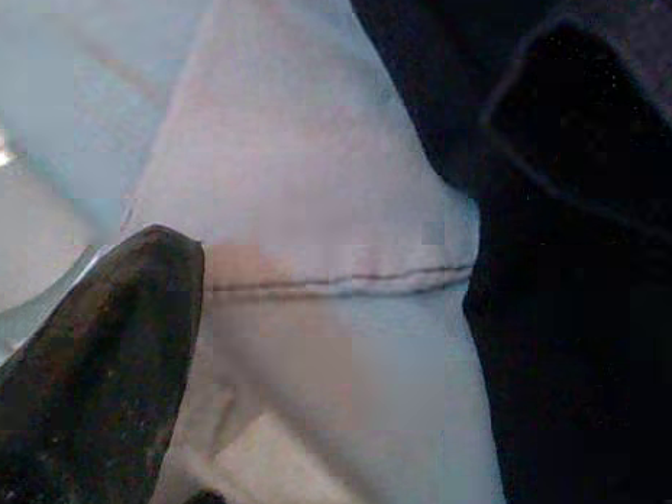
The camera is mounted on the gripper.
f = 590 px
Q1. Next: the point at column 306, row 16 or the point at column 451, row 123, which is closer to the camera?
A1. the point at column 451, row 123

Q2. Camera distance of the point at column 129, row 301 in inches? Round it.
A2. about 3 inches

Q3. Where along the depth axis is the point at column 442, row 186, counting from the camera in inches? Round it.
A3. about 5 inches

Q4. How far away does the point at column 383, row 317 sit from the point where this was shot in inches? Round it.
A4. about 4 inches

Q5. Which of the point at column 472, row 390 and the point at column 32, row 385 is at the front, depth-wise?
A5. the point at column 32, row 385

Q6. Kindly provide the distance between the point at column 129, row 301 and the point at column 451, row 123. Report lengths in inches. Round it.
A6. about 3 inches

